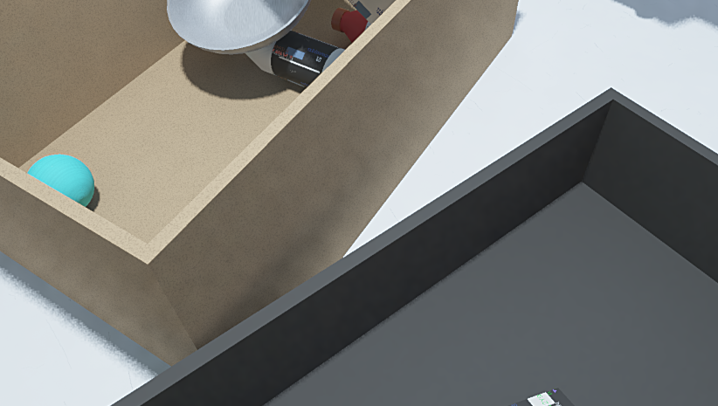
### What's the depth to the spot at (447, 115)? I need it in inches. Roughly is fine. Number only.
28

### Which is nearer in depth, the spot at (319, 34) or the spot at (632, 381)?
spot at (632, 381)

### distance camera the spot at (433, 311)
I need it in inches. Roughly is fine. Number only.
22

### Let me know whether the spot at (348, 240) is farther from the camera than 44 inches.
No.

### Camera distance of the spot at (705, 300)? I need it in inches. Roughly is fine. Number only.
21

### Give me the depth of the spot at (165, 356). I need it in inches. Roughly is fine. Number only.
20

### Estimate the true distance between the spot at (348, 240) and the spot at (433, 311). I need it in inches. Roughly is fine. Number only.
4

